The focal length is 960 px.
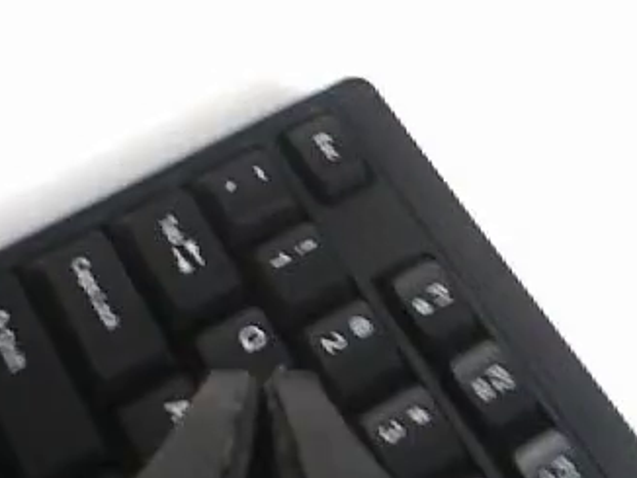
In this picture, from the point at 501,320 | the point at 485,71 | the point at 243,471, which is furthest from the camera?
the point at 485,71

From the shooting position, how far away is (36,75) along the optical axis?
22.7cm

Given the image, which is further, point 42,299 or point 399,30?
point 399,30

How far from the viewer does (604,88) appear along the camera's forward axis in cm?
25.0

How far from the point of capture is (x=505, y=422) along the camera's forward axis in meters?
0.183

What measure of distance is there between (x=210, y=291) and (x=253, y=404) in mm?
85

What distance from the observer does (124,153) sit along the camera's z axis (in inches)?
8.72

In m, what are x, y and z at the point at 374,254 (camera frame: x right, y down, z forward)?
(0.011, 0.003, 0.198)

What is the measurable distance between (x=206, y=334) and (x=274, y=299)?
15mm

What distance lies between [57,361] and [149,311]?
0.020m

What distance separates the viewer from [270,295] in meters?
0.189

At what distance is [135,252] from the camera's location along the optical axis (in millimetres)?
190

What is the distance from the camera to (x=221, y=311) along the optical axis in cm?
18.8

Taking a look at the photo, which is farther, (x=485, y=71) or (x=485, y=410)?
(x=485, y=71)

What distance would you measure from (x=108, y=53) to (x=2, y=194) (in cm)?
4.5

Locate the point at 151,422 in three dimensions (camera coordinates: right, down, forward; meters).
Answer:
(-0.031, 0.034, 0.175)

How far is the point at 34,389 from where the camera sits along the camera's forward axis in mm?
175

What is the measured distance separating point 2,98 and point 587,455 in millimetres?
149

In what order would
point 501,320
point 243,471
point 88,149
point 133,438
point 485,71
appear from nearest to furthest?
1. point 243,471
2. point 133,438
3. point 501,320
4. point 88,149
5. point 485,71

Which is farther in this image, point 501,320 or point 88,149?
point 88,149

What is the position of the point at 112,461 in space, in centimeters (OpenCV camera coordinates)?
(-3.7, 4.1, 17.4)

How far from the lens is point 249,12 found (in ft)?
0.800

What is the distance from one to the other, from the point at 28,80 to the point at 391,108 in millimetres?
86
